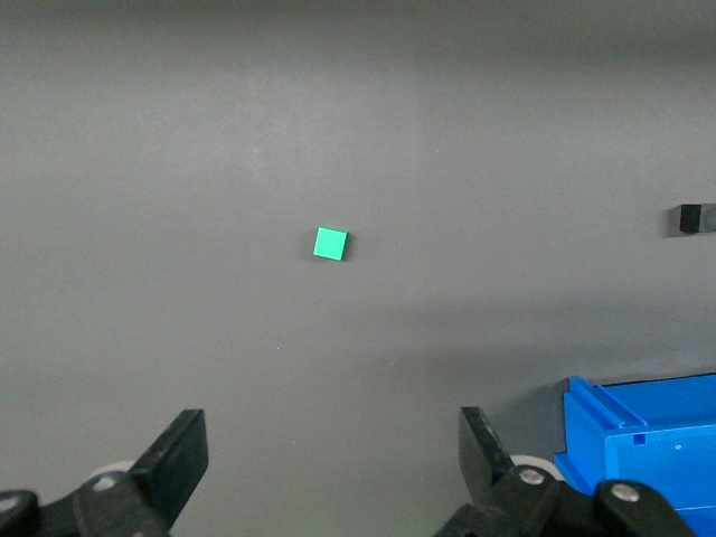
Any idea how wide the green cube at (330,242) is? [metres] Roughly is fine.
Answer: 0.04 meters
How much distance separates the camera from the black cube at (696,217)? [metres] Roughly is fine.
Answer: 0.53 meters
